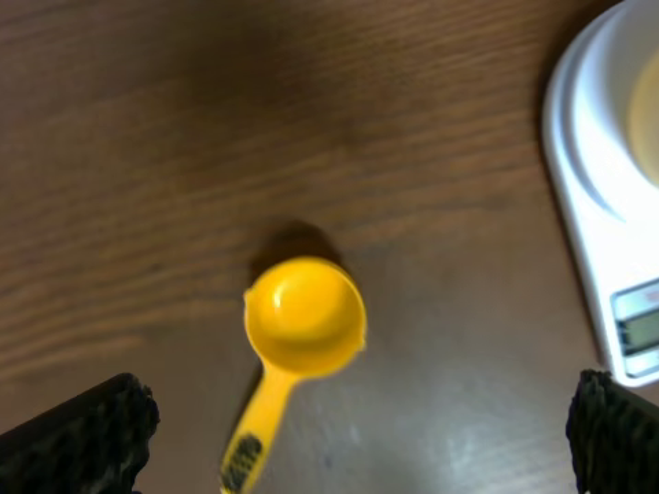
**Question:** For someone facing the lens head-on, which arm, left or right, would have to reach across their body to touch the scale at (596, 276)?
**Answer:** right

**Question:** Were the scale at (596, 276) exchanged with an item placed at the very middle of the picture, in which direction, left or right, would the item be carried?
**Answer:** right

